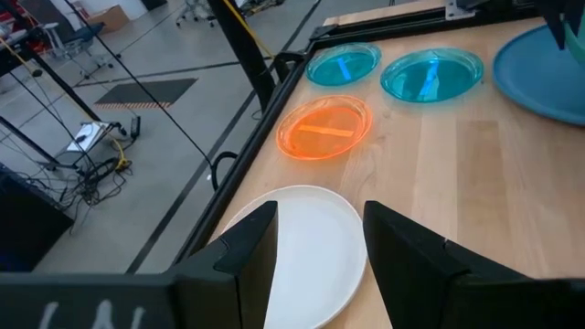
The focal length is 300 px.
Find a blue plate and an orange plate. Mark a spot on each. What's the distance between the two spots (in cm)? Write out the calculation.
Blue plate: pixel (539, 74), depth ≈ 41.9 cm
Orange plate: pixel (325, 126), depth ≈ 50.0 cm
Difference across the image ≈ 30.5 cm
Depth difference = 50.0 − 41.9 = 8.1 cm
Total distance = √(difference across the image² + depth difference²) = √(30.5² + 8.1²) = 31.6 cm
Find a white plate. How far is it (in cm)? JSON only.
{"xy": [322, 254], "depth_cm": 33.9}
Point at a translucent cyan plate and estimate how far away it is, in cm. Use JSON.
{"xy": [433, 74], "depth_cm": 49.9}
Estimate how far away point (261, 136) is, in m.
0.53
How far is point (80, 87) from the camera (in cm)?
430.7
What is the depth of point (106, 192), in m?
2.21
